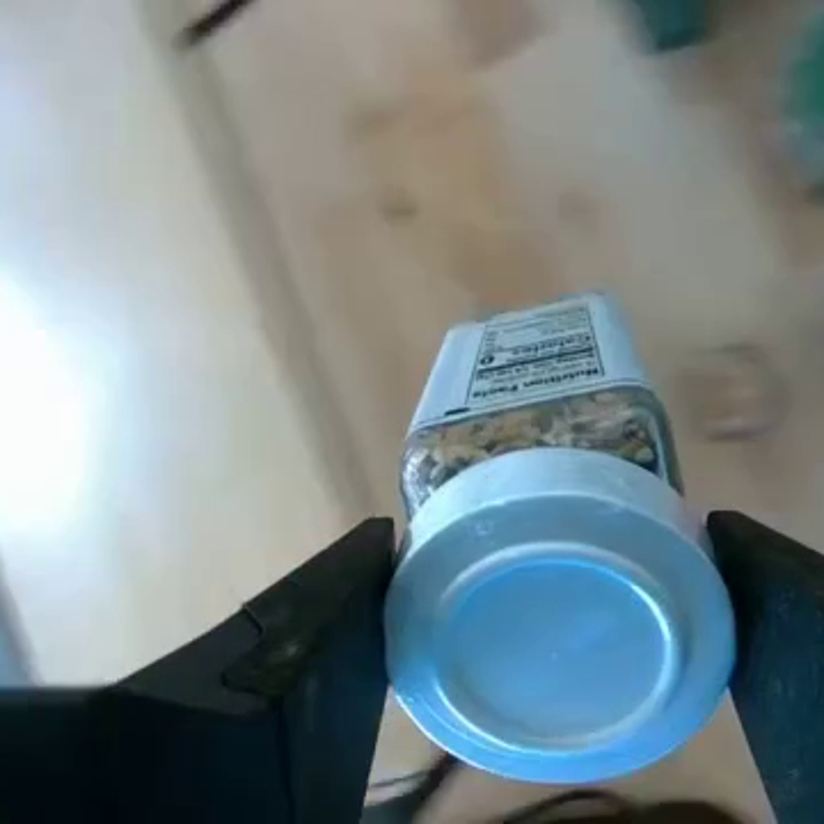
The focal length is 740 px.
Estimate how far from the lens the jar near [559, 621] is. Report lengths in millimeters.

The jar near [559, 621] appears at a camera distance of 84 mm.

